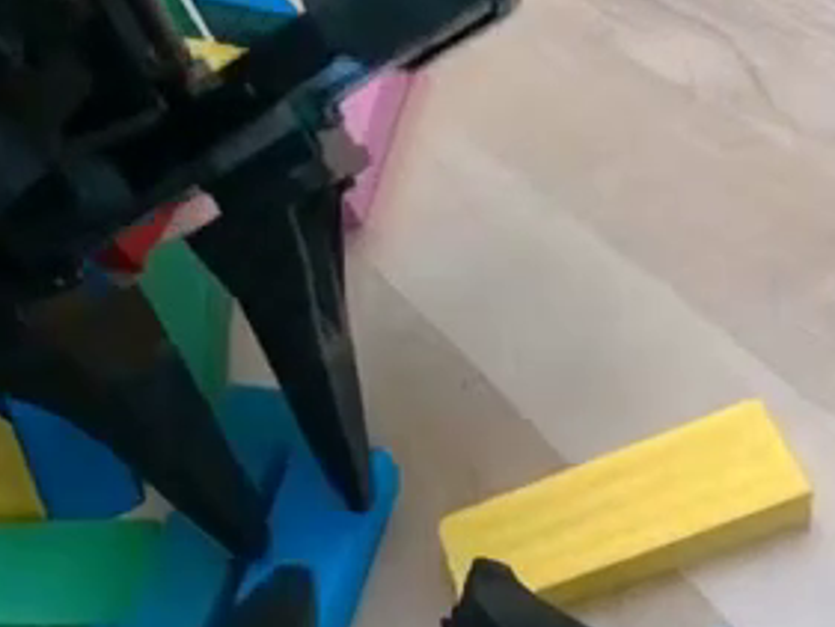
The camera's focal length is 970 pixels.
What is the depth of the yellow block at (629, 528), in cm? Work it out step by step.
Real span ≈ 2.6 cm
Opposite edges: (603, 454), (646, 575)
Apparent span = √((646 − 603)² + (575 − 454)²) = 128 px
Distance from the camera = focal length × real span ÷ apparent span = 970 × 2.6 ÷ 128 = 19.7 cm
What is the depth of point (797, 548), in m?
0.192
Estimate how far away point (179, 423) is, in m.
0.219
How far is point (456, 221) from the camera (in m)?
0.271
